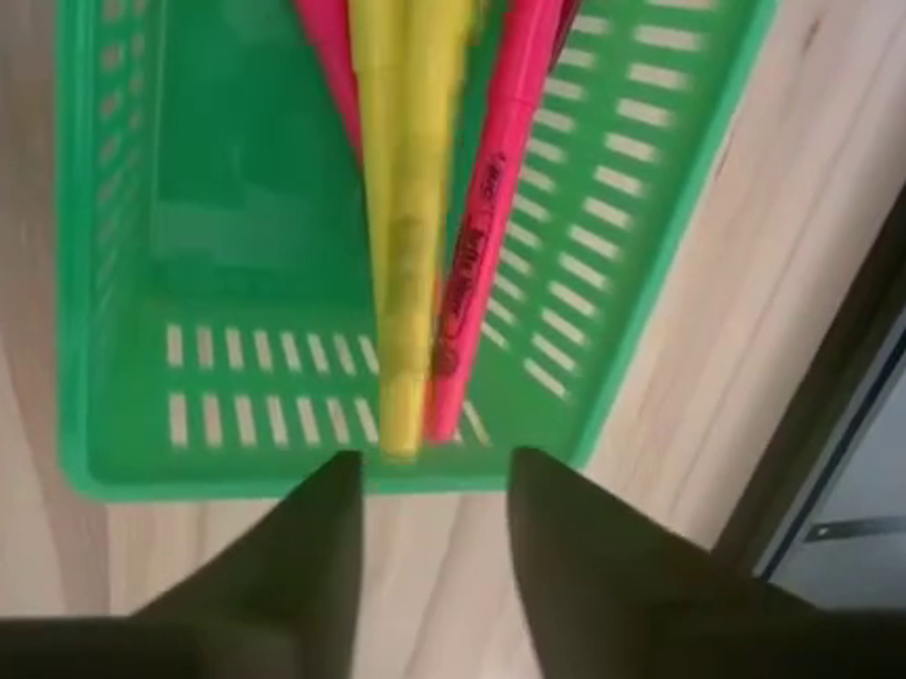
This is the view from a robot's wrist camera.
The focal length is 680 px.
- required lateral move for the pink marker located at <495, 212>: right
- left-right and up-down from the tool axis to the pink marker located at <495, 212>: 1.6 cm right; 3.4 cm up
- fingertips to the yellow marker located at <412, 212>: 5.3 cm
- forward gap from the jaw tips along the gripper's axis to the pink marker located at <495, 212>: 5.2 cm
